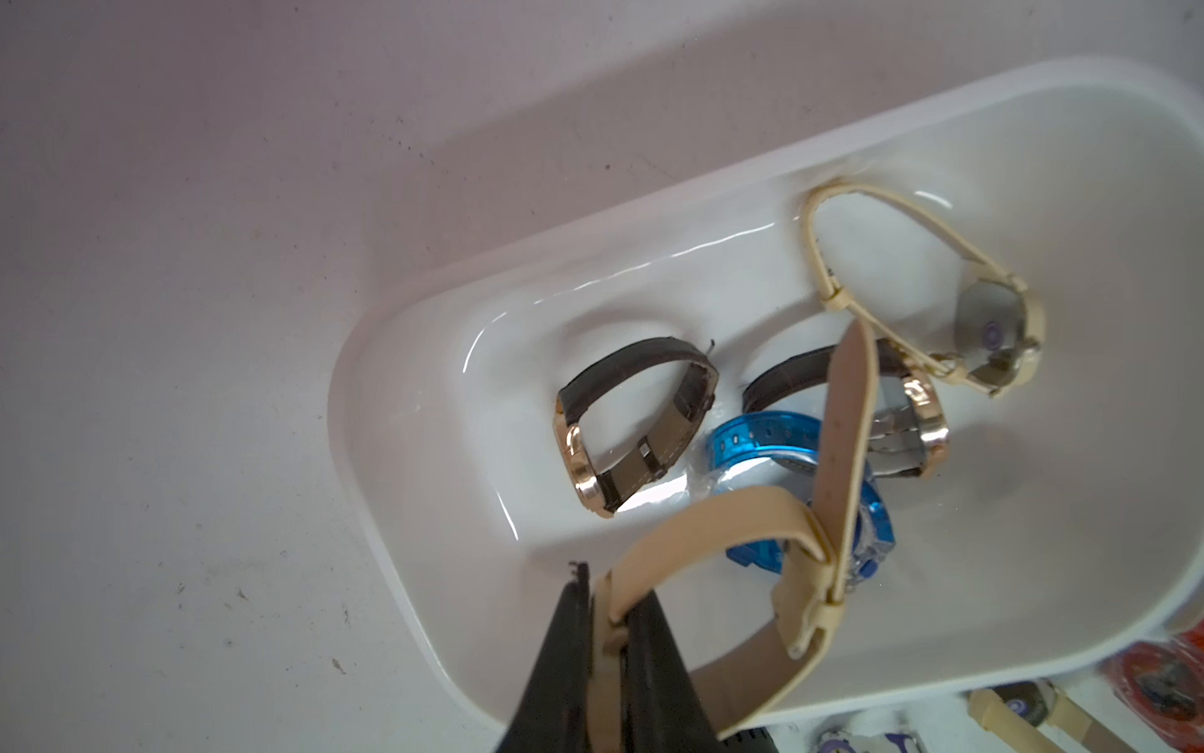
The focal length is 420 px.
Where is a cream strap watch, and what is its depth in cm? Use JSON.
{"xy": [1001, 315], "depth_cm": 15.1}
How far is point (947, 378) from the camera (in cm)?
15.5
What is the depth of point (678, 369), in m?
0.18
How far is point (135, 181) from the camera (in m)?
0.17
